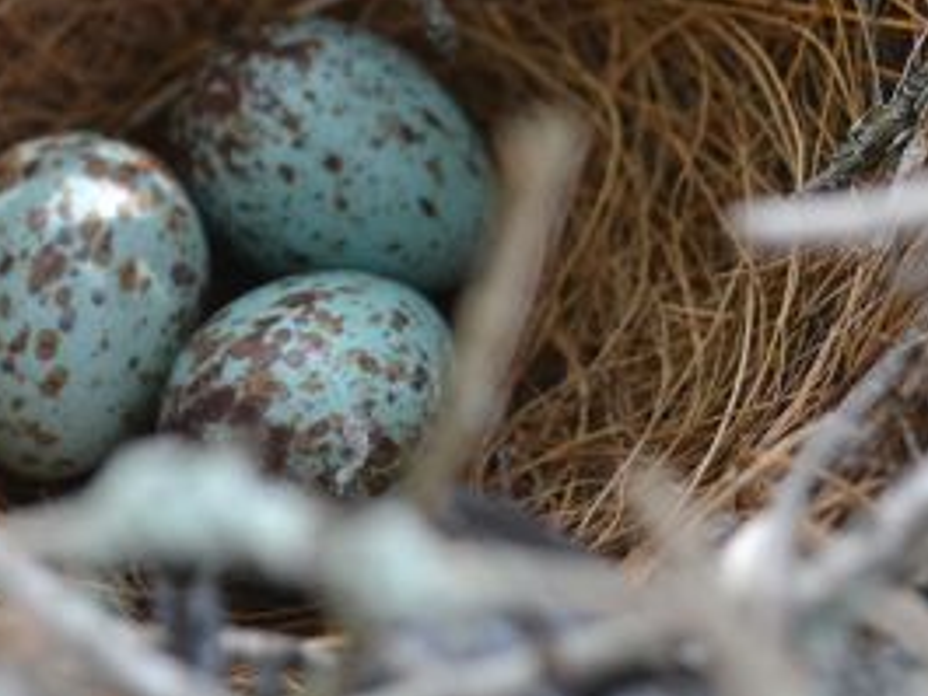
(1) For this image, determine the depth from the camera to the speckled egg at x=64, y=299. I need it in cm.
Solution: 26.0 centimetres
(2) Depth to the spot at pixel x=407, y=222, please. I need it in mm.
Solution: 272 millimetres
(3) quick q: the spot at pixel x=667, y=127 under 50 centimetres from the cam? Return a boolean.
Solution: true
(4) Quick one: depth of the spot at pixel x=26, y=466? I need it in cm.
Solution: 26.5 centimetres
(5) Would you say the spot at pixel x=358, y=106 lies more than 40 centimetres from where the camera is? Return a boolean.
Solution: false
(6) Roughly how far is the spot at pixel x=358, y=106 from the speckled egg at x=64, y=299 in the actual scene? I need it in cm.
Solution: 2.8 centimetres
